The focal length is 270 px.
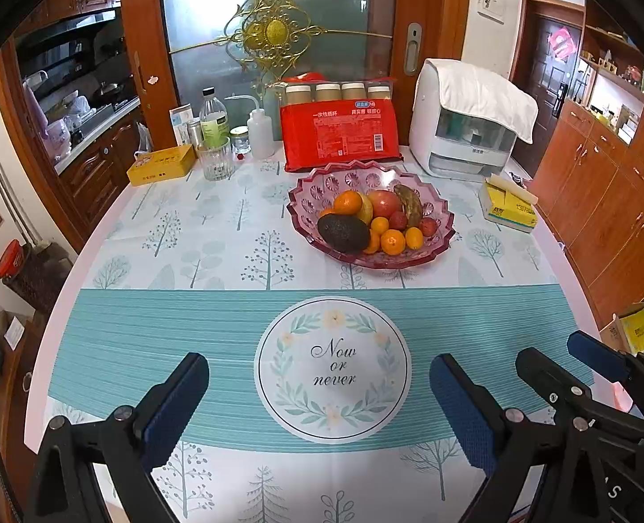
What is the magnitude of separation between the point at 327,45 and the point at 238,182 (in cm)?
43.7

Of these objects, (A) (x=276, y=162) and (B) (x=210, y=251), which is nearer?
(B) (x=210, y=251)

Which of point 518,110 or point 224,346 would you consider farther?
point 518,110

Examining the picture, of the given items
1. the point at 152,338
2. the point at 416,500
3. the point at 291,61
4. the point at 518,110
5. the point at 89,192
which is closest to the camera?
the point at 416,500

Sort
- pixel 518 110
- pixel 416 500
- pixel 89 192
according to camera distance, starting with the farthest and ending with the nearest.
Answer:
pixel 89 192 > pixel 518 110 > pixel 416 500

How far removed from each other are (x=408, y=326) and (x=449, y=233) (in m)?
0.156

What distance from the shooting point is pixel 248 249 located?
0.451 meters

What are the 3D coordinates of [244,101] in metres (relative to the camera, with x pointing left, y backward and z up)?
(0.191, -0.588, 0.408)

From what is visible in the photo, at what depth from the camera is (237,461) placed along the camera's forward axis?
9.52 inches

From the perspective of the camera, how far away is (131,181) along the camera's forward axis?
1.947ft

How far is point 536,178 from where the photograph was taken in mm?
1698

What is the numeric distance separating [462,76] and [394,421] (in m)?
0.641

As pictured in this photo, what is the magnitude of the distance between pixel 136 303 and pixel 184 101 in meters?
0.598

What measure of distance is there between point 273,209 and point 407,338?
340 millimetres

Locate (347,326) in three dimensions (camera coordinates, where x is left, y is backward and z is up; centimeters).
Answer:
(-3.4, -36.3, -8.9)

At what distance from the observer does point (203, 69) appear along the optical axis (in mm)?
566

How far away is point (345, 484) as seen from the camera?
0.756 ft

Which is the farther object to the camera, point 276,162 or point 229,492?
point 276,162

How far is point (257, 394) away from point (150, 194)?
0.556 metres

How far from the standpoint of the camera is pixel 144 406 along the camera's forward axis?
0.216 ft

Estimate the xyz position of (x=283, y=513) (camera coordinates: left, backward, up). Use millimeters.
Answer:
(41, -204, -277)

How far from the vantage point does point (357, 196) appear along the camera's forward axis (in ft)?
1.311

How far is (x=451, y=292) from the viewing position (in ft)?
1.324
